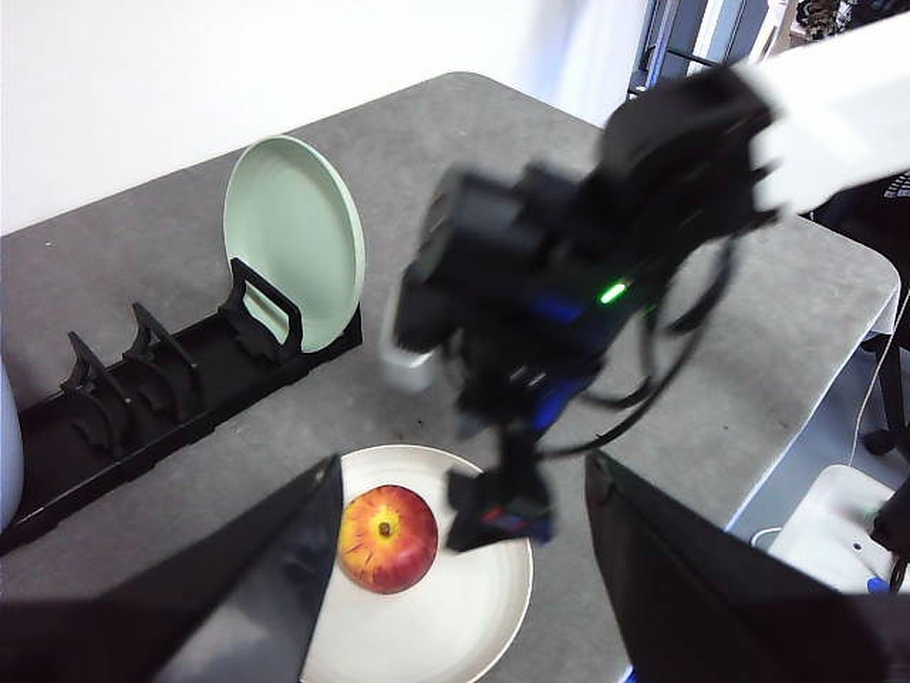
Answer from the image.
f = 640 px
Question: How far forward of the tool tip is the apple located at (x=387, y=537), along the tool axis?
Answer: Roughly 28.1 centimetres.

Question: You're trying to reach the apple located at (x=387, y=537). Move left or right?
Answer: Left.

